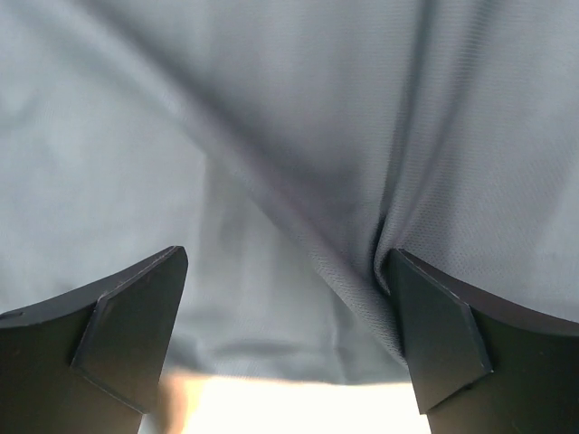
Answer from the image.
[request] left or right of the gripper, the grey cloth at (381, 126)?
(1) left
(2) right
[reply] 2
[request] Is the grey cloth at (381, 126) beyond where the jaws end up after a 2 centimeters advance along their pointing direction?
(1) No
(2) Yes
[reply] 2
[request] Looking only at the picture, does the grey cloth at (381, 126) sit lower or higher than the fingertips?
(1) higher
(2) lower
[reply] 1
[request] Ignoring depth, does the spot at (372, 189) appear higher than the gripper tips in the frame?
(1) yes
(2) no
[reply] 1
